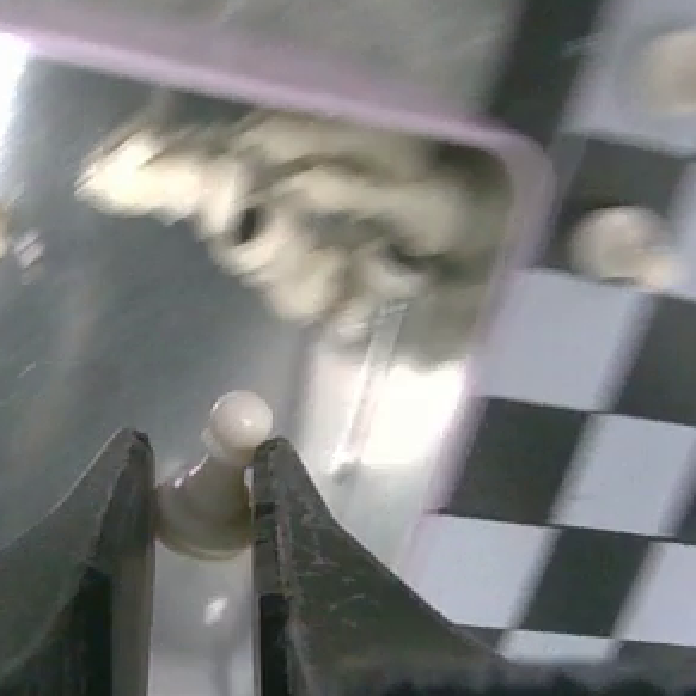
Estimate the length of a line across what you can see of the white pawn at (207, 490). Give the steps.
Actual size ≈ 2.2 cm
Edges: (196, 556), (225, 396)
Size in the image = √((225 - 196)² + (556 - 396)²) = 163 px
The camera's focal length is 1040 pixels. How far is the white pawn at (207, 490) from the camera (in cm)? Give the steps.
Depth = focal length × actual size / size in the image = 1040 × 2.2 / 163 = 14.0 cm
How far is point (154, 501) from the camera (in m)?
0.13
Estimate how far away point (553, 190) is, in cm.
22.1
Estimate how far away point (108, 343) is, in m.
0.23
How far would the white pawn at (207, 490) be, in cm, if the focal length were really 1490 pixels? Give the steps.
Depth = focal length × actual size / size in the image = 1490 × 2.2 / 163 = 20.1 cm
